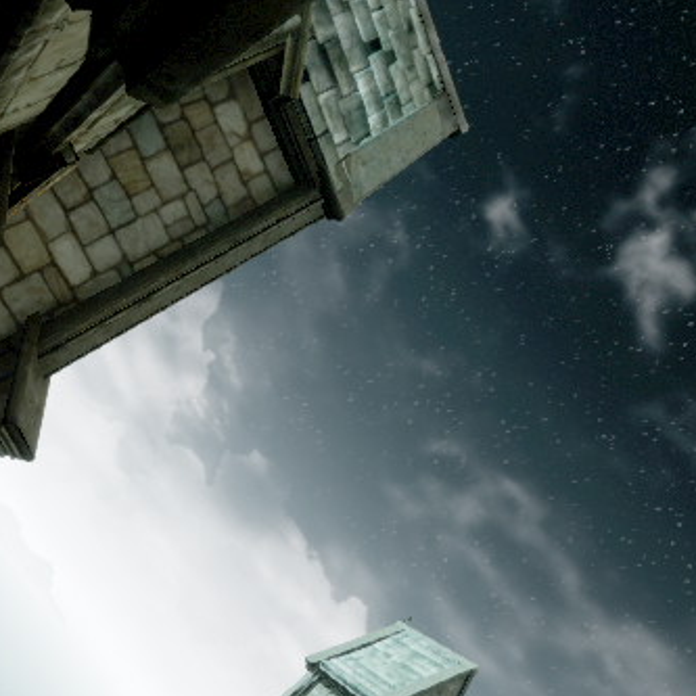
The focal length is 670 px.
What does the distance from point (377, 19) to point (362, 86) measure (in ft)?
5.11

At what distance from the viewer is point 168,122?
9.10 meters

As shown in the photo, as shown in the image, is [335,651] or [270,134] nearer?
[270,134]

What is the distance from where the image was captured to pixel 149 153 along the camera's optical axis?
8959mm

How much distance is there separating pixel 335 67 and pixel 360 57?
88 cm

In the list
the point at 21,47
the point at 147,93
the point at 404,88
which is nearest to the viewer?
the point at 147,93

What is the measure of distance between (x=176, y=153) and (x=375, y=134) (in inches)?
158

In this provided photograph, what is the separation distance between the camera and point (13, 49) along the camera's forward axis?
93.4 inches

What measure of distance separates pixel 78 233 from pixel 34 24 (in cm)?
668

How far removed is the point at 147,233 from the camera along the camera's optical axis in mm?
8954

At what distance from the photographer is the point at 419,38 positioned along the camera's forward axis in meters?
13.8

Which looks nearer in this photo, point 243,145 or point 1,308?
point 1,308

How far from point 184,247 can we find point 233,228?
76 centimetres

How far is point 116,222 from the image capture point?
28.5 ft

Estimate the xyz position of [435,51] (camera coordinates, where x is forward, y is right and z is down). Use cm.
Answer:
(1416, 159, -568)

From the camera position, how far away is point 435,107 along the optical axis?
45.6 feet

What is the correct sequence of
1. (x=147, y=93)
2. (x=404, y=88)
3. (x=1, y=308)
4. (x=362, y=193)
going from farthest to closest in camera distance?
(x=404, y=88) → (x=362, y=193) → (x=1, y=308) → (x=147, y=93)

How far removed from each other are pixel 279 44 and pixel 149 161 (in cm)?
243

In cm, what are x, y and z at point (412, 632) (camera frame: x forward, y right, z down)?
(3443, 333, 1518)

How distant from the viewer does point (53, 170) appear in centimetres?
473

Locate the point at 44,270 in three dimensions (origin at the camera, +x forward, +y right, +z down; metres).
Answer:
(8.16, -3.81, -0.94)

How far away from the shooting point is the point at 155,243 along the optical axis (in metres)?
9.03
